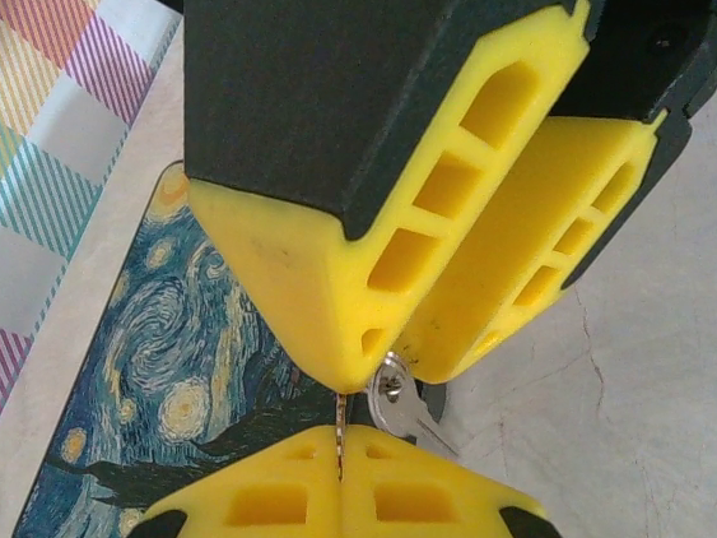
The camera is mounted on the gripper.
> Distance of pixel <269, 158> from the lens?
6 cm
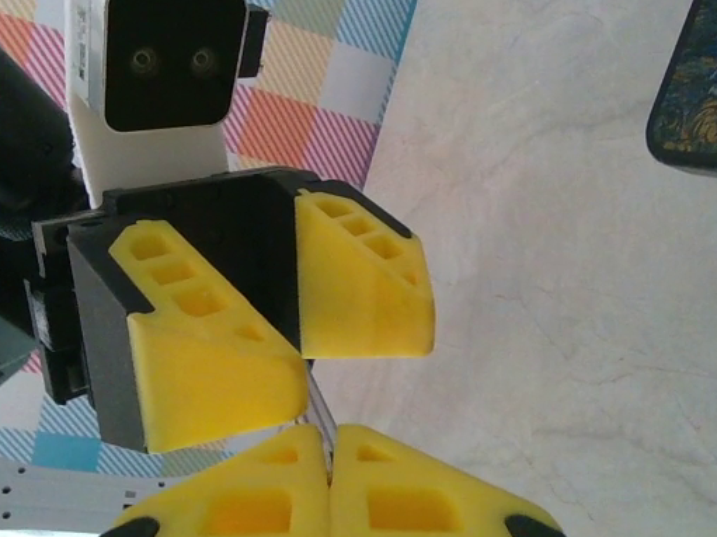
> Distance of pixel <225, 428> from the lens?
12 cm
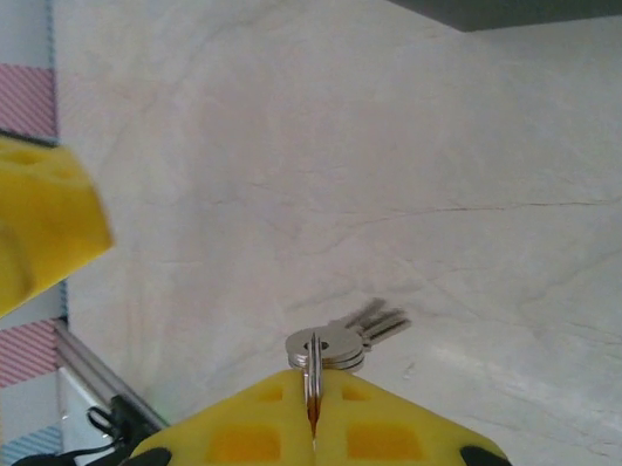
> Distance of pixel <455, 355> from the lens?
22 cm
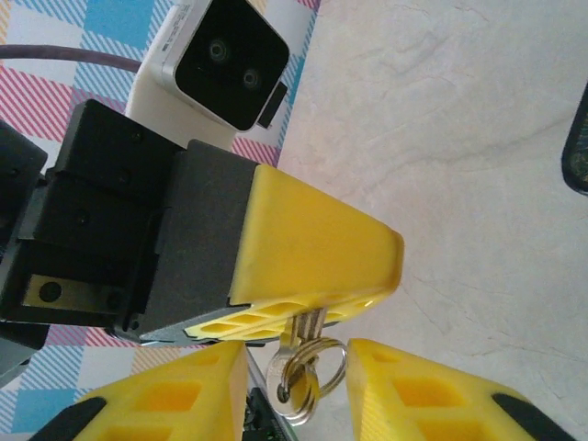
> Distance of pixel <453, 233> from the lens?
29 cm
